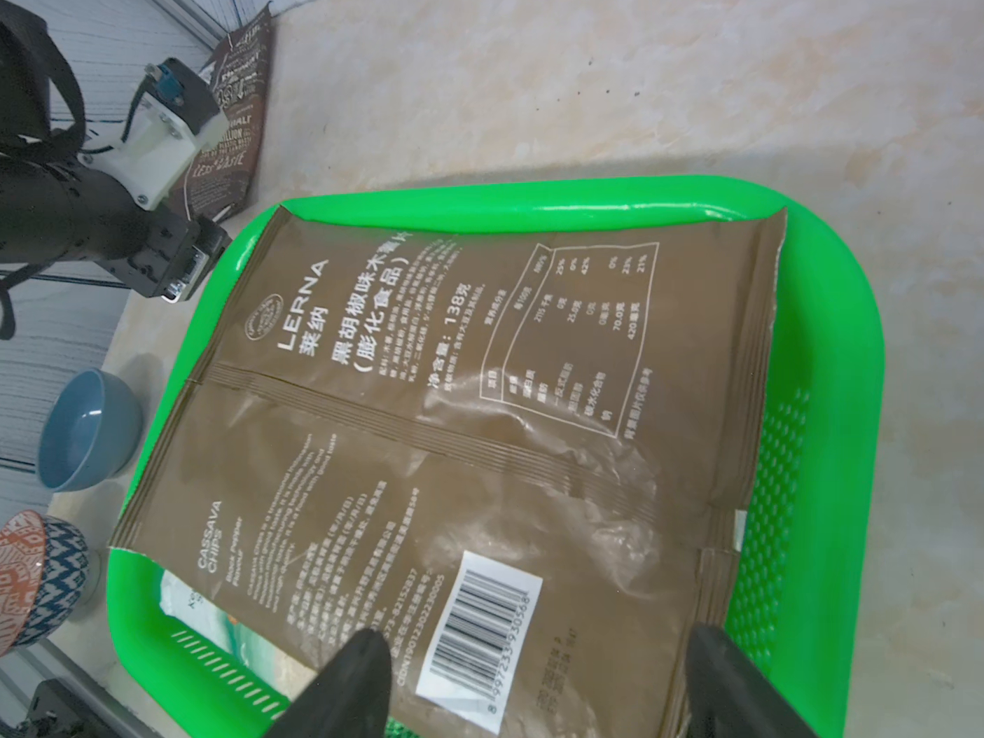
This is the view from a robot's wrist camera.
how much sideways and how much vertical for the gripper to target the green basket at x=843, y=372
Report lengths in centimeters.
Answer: The lateral and vertical move bringing the gripper in line with the green basket at x=843, y=372 is 9.3 cm to the right and 2.2 cm up.
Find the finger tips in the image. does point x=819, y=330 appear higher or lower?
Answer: In the image, point x=819, y=330 appears higher than the finger tips.
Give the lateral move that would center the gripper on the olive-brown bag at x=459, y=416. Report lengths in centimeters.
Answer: The side offset from the fingertips to the olive-brown bag at x=459, y=416 works out to 3.3 cm to the left.
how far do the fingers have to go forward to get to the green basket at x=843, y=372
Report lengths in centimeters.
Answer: The fingertips would draw even with the green basket at x=843, y=372 after a forward move of 6.8 cm.
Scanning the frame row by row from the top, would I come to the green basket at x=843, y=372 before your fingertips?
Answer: Yes.
